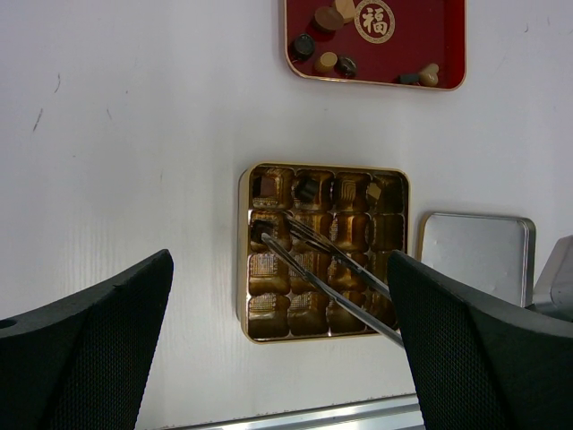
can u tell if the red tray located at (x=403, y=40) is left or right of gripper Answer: right
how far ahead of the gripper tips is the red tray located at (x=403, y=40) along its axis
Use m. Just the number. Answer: 0.367
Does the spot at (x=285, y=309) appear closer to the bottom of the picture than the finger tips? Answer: yes
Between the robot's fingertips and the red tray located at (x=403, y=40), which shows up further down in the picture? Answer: the robot's fingertips
